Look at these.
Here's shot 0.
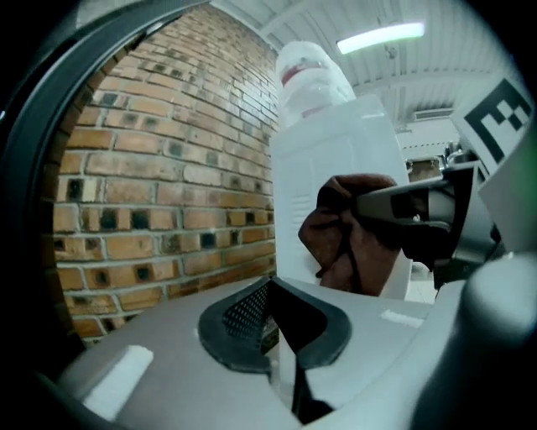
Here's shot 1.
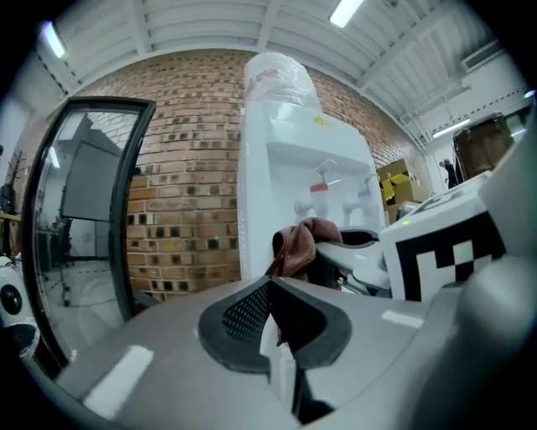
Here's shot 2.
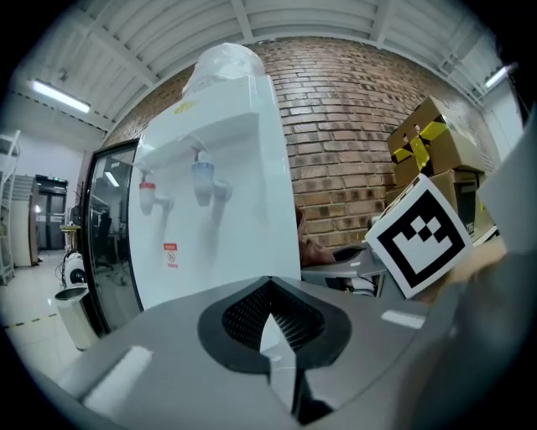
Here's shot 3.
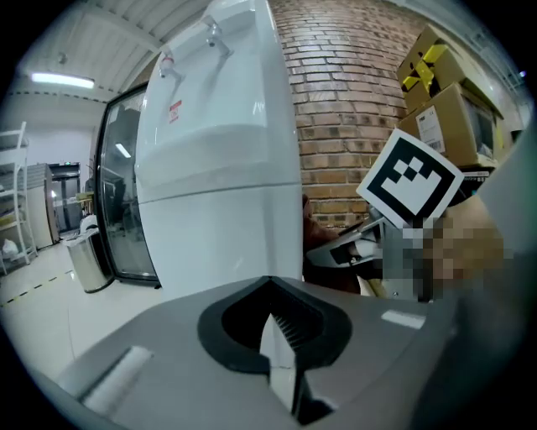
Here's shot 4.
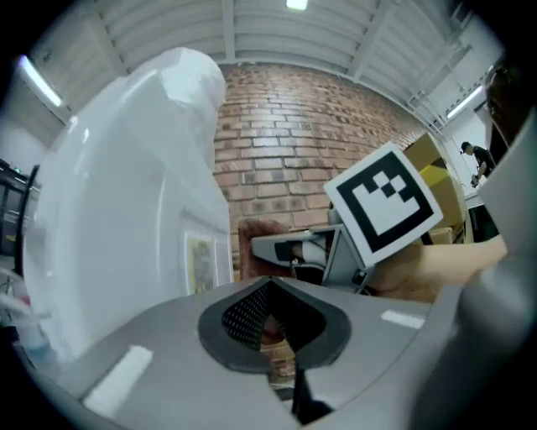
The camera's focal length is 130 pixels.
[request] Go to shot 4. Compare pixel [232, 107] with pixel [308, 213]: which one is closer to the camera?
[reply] Pixel [308, 213].
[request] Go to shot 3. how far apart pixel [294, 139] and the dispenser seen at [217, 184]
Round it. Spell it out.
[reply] Nine centimetres.
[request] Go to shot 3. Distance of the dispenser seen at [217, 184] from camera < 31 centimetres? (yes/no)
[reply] Yes.
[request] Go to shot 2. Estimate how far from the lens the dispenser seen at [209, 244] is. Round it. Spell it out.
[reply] Seventeen centimetres.
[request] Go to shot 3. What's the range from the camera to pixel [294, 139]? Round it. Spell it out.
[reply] Ten centimetres.
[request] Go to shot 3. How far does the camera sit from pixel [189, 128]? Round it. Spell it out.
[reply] Sixteen centimetres.
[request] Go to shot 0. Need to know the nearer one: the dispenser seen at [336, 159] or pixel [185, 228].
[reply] The dispenser seen at [336, 159].
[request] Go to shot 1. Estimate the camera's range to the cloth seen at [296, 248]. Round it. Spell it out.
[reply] Thirteen centimetres.
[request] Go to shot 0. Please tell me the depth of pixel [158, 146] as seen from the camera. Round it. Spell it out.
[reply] Twenty-three centimetres.
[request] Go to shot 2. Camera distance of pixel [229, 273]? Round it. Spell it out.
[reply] Sixteen centimetres.
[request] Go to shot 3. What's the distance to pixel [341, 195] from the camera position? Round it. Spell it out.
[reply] Forty-six centimetres.
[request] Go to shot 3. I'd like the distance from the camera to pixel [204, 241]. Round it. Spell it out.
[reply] Fifteen centimetres.
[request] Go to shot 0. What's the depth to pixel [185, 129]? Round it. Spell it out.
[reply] Twenty-eight centimetres.
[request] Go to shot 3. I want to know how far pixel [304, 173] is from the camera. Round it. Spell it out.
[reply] Forty-nine centimetres.
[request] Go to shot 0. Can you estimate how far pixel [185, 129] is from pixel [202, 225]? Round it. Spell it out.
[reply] Twenty-eight centimetres.
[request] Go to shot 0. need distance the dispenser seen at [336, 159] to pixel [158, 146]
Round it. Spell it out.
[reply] Forty centimetres.
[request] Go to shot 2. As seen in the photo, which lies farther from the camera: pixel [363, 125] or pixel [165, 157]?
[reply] Pixel [363, 125].
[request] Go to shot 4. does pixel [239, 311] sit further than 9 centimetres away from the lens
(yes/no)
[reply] No.
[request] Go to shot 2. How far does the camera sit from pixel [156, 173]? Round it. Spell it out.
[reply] Nineteen centimetres.
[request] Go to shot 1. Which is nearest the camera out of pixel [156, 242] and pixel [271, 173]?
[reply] Pixel [271, 173].
